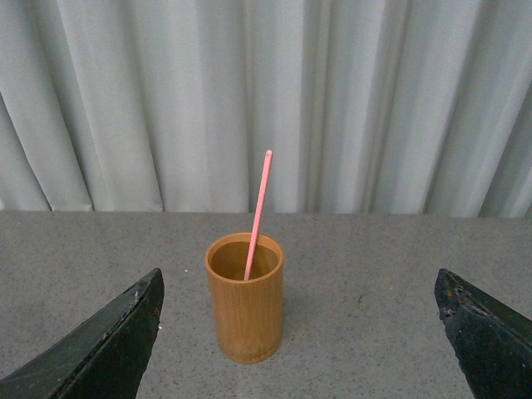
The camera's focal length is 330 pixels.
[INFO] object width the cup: 7.6 centimetres.
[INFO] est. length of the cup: 14.7 centimetres.
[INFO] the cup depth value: 33.0 centimetres.
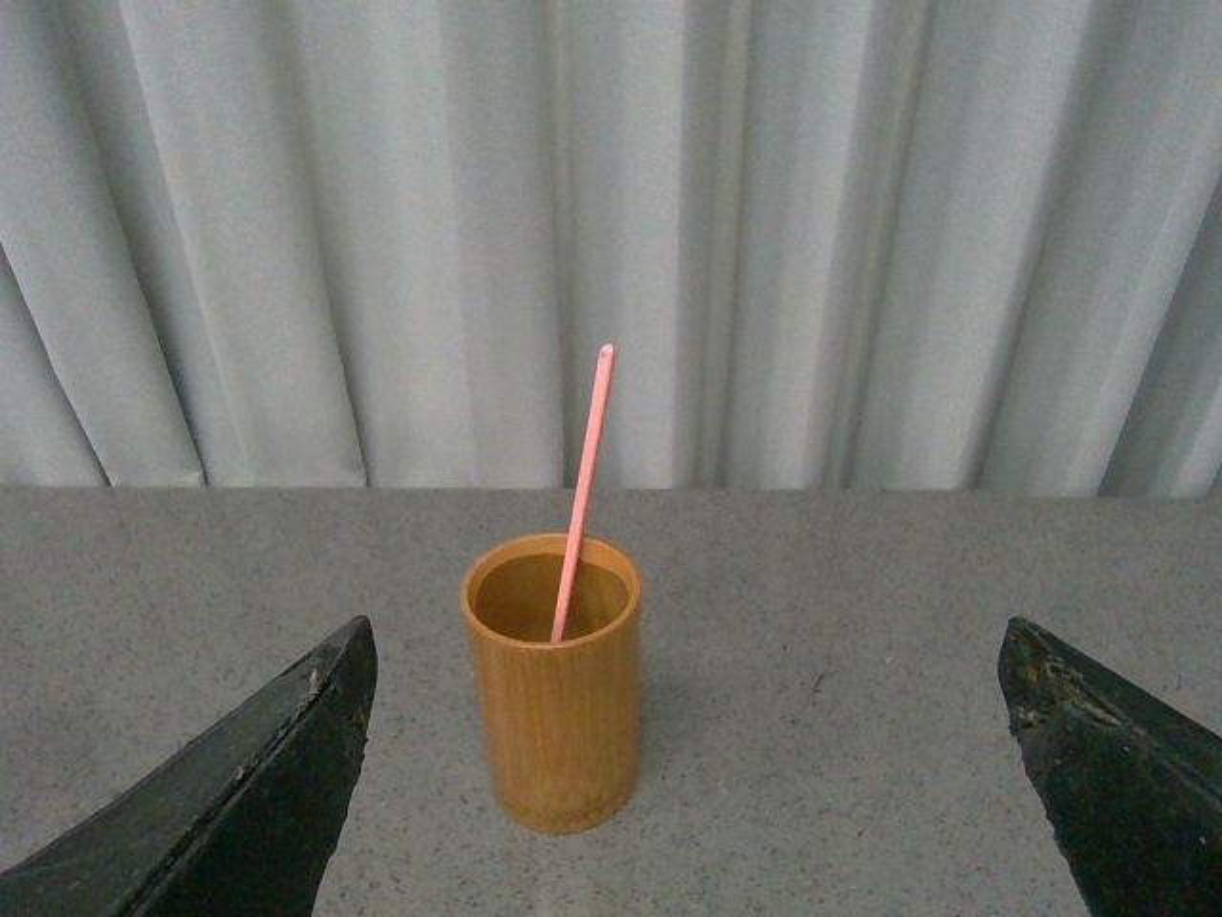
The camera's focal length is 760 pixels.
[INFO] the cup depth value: 32.9 centimetres.
